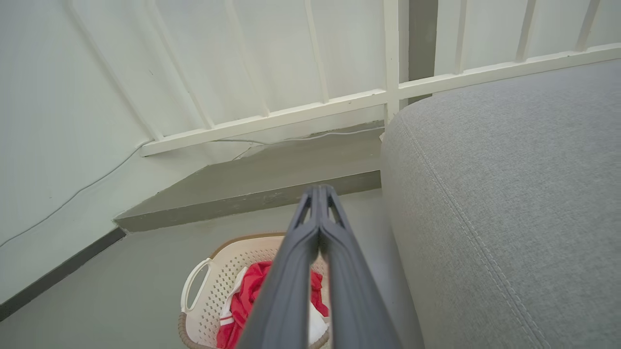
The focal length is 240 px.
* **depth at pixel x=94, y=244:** 31.6 inches.
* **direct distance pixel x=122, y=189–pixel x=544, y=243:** 41.9 inches.
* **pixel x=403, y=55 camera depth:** 35.7 inches.
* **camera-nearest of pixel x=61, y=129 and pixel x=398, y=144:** Pixel x=398, y=144.
